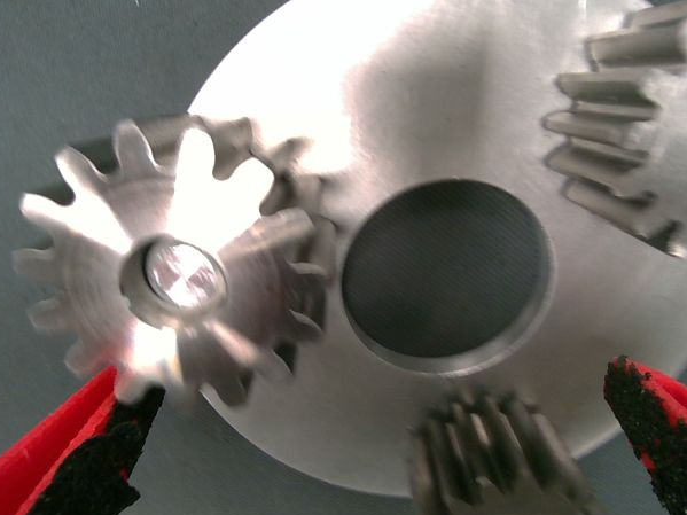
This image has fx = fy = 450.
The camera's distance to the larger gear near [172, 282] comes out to 2.9 inches.
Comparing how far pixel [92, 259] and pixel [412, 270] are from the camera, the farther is pixel [412, 270].
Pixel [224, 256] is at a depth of 2.7 inches.
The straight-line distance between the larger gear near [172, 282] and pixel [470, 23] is 2.8 inches.
